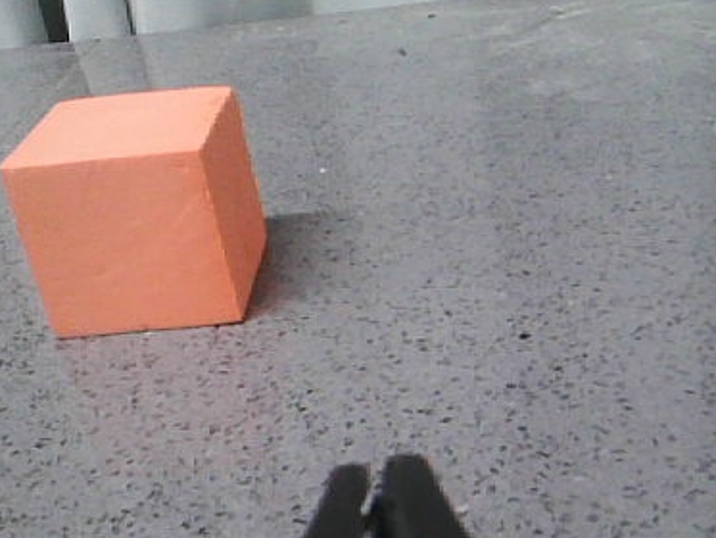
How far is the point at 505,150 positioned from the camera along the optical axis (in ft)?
1.305

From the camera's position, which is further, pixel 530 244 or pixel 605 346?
pixel 530 244

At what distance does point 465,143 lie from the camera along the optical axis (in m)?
0.412

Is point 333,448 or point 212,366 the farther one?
point 212,366

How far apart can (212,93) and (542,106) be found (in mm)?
180

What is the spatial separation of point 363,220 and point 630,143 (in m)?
0.120

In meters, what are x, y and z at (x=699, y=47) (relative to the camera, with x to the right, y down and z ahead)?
(0.176, -0.114, 0.485)

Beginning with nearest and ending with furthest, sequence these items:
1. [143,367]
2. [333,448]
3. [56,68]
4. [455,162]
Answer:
[333,448]
[143,367]
[455,162]
[56,68]

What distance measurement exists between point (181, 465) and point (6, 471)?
4.7cm

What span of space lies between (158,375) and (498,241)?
12.5cm

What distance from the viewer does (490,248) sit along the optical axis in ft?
1.067

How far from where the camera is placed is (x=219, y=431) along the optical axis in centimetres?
25.4

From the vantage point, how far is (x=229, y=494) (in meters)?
0.231

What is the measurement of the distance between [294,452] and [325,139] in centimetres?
22.3

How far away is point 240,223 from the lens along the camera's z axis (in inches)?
12.31

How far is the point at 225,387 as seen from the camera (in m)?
0.272

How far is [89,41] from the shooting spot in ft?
2.130

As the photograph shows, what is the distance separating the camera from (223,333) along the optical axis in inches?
11.72

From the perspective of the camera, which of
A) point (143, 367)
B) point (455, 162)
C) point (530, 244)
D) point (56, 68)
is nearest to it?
point (143, 367)

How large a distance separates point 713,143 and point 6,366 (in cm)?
27.7

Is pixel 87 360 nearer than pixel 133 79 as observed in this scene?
Yes

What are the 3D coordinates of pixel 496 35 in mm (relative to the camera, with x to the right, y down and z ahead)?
(81, -136, 551)

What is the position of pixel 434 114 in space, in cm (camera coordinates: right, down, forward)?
(3.7, -7.3, 44.8)
